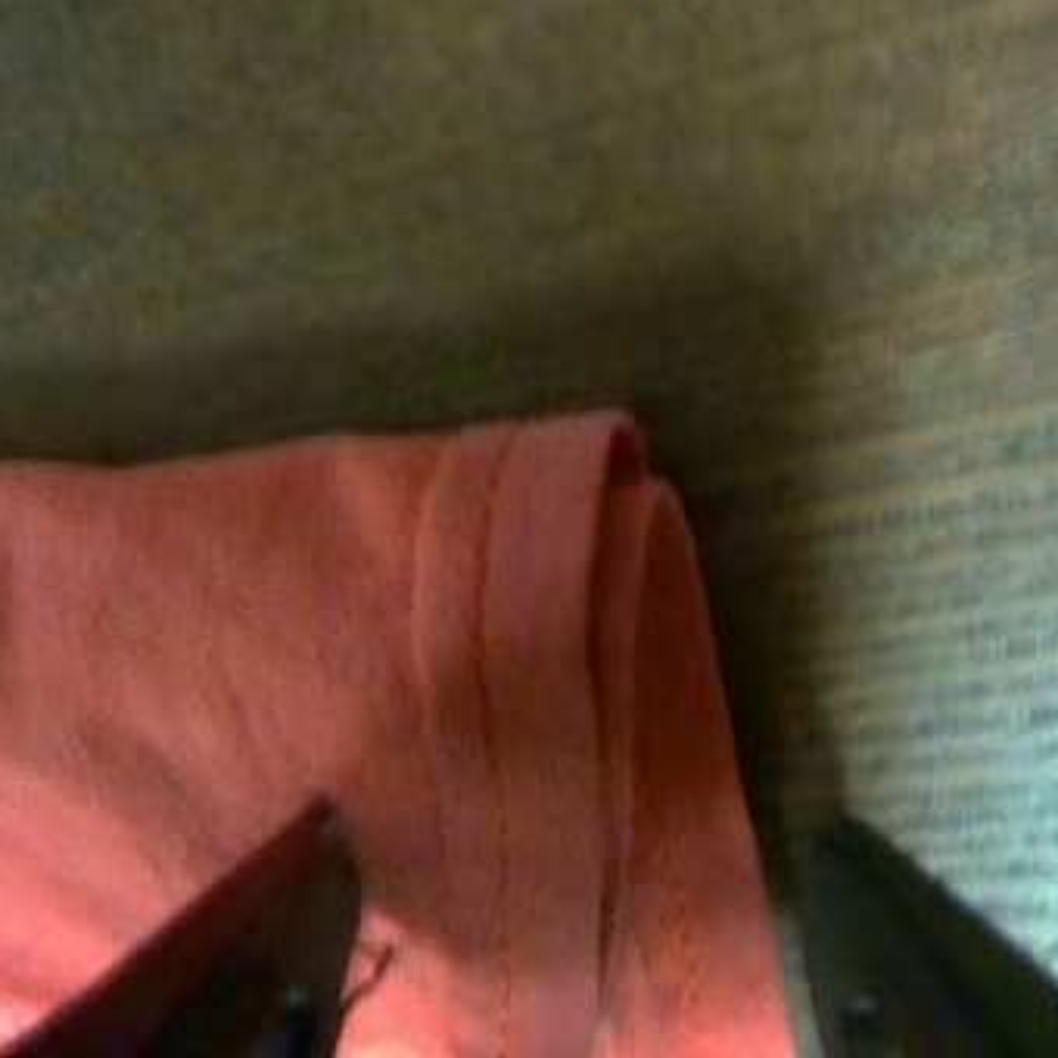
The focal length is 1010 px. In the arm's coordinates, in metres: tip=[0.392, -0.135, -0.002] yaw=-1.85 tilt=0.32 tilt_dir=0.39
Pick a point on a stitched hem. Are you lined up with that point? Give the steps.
Stitched hem: pixel (558, 623)
Spot straight below the gripper: (574, 865)
Error right in the image: about -0.001 m
Error up in the image: about 0.025 m
Image right, in the arm's axes = (cos(yaw), sin(yaw)) = (cos(-1.85), sin(-1.85)) = (-0.276, -0.961)
Image up, in the arm's axes = (-sin(yaw), cos(yaw)) = (0.961, -0.276)
Move = error right * image right + error up * image up = -0.001 * (-0.276, -0.961) + 0.025 * (0.961, -0.276) = (0.024, -0.006) m
Target = tip + move = (0.392, -0.135) + (0.024, -0.006) = (0.416, -0.141) m
Distance to move = sqrt(0.024^2 + (-0.006)^2) = 0.025 m
Lined up (within 0.02 m)? 0.025 >= 0.02, so no
